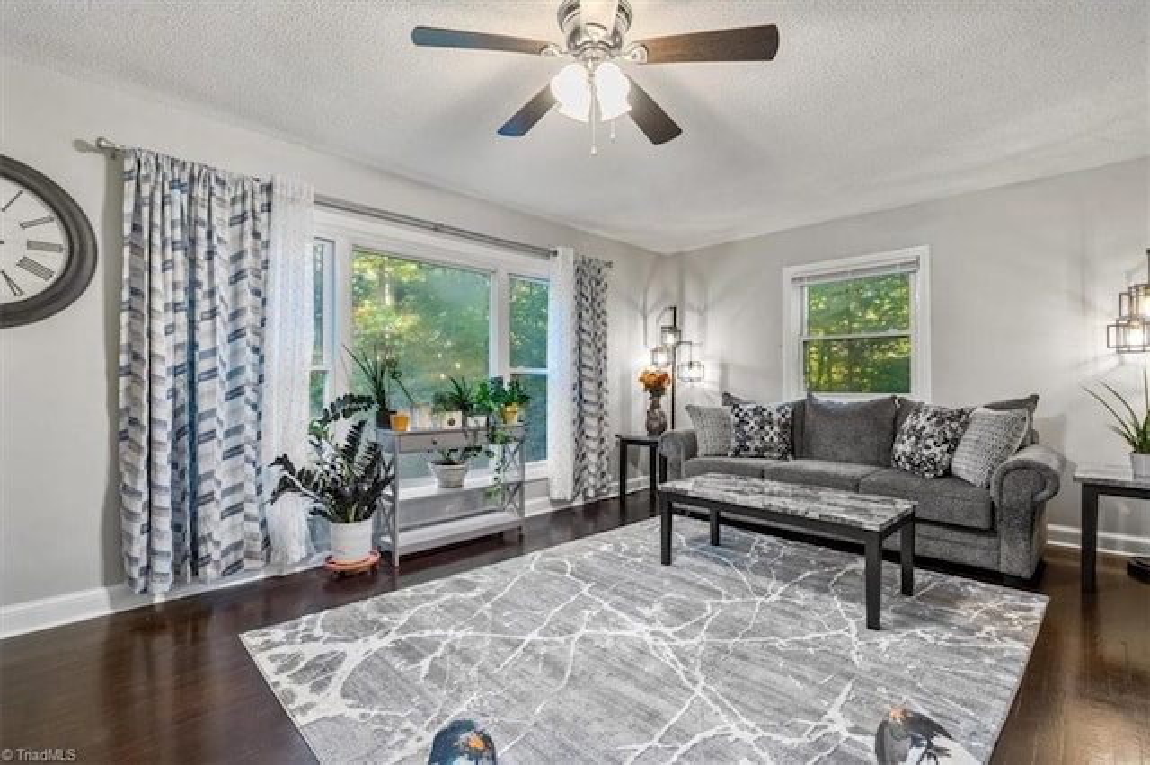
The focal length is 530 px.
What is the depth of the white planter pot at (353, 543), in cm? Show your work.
Edge pixels: (351, 522), (351, 563)
Physical size ≈ 23.9 cm
Size in the image = 563 − 522 = 41 px
Distance from the camera = focal length × physical size / size in the image = 530 × 23.9 / 41 = 309.0 cm
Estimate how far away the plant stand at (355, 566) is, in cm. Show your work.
Edge pixels: (324, 567), (380, 560)
Physical size ≈ 32.4 cm
Size in the image = √((380 − 324)² + (567 − 560)²) = 56 px
Distance from the camera = focal length × physical size / size in the image = 530 × 32.4 / 56 = 306.6 cm
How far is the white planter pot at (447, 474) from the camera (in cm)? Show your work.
Edge pixels: (429, 467), (468, 467)
Physical size ≈ 26.7 cm
Size in the image = 468 − 429 = 39 px
Distance from the camera = focal length × physical size / size in the image = 530 × 26.7 / 39 = 362.8 cm
